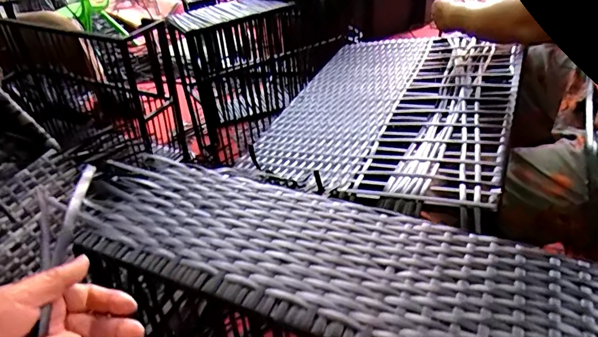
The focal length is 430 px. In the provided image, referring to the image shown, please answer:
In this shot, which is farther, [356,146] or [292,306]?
[356,146]

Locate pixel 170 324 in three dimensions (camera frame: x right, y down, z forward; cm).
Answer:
(-29.1, 35.2, 98.1)

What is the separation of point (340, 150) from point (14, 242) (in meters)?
0.64

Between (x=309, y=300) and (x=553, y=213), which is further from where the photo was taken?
(x=553, y=213)

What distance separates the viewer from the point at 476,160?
0.71 metres

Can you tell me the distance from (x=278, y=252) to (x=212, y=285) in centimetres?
7.9

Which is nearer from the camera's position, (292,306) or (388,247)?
(292,306)

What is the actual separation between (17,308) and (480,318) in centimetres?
37.8

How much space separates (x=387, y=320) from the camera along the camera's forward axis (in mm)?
403

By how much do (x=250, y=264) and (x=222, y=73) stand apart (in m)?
1.15

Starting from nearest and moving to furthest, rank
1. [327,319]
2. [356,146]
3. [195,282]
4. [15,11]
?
[327,319], [195,282], [356,146], [15,11]

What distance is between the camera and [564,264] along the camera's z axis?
43.7 centimetres

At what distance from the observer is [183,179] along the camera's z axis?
2.022 ft

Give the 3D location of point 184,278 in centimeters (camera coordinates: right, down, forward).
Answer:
(-12.3, 11.8, 46.7)

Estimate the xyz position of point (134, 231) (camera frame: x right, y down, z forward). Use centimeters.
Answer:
(-20.2, 7.7, 53.3)

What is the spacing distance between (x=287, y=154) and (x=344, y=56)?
474 mm

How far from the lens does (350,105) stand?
38.12 inches

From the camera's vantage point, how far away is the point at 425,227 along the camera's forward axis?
49.8cm

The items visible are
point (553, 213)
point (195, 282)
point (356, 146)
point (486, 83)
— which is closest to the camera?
point (195, 282)

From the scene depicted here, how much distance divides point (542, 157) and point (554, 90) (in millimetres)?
294

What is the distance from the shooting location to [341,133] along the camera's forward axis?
34.69 inches

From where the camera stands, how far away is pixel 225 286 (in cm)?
45.2

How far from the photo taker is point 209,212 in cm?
55.2
